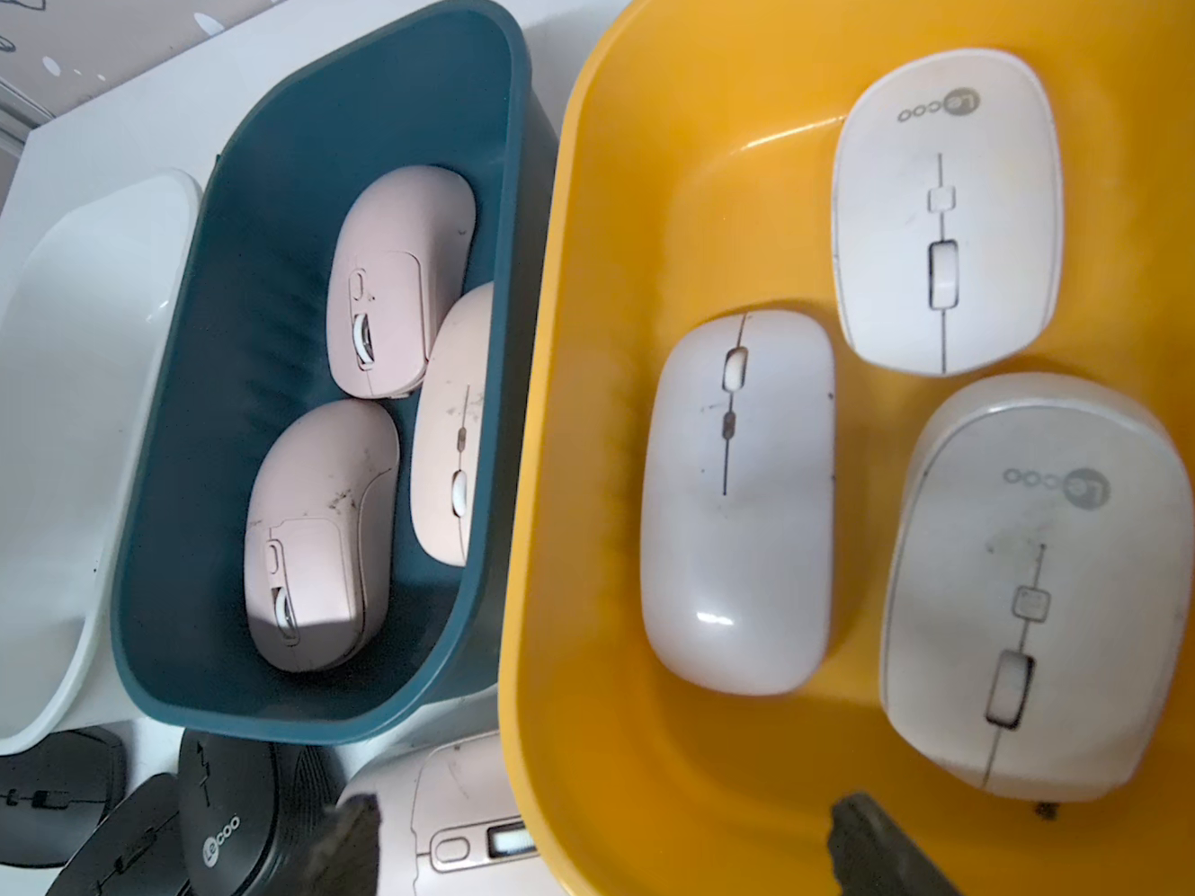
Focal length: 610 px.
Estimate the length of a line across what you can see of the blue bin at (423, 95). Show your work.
Actual size ≈ 24.7 cm
Opposite edges: (292, 741), (374, 33)
Apparent size = √((374 − 292)² + (741 − 33)²) = 713 px
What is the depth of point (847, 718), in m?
0.170
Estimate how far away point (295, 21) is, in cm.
40.7
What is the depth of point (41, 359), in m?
0.334
